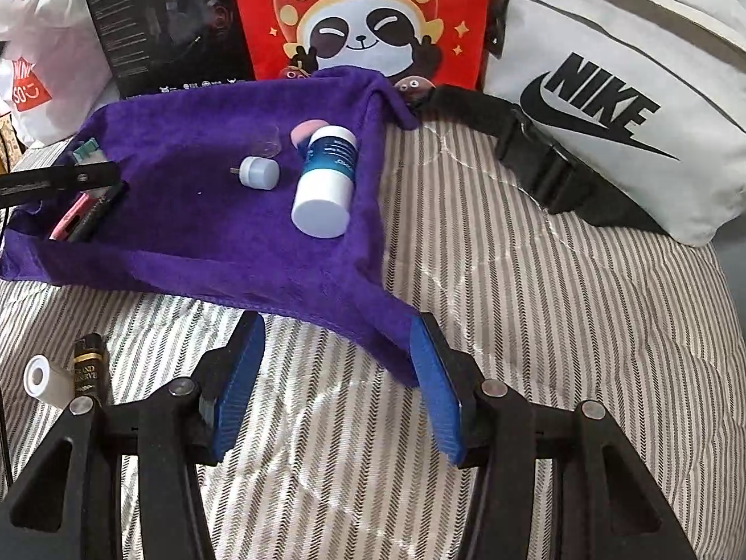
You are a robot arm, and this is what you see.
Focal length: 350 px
Which way does the bottle located at x=322, y=201 slide in the picture if it's pulled toward the white roll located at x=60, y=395, left or right? Format: JSON -> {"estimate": "left"}
Printed on a clear overhead transparency and flipped over, which side of the bottle located at x=322, y=201 would the white roll show up on, right or left? Format: JSON -> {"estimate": "right"}
With image rows numbered from the top starting at zero, is the row number of the bottle located at x=322, y=201 smaller than that of the white roll? Format: JSON -> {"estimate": "yes"}
Printing this photo line by line beginning at the top, would the bottle located at x=322, y=201 start printing later than the white roll? Format: JSON -> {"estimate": "no"}
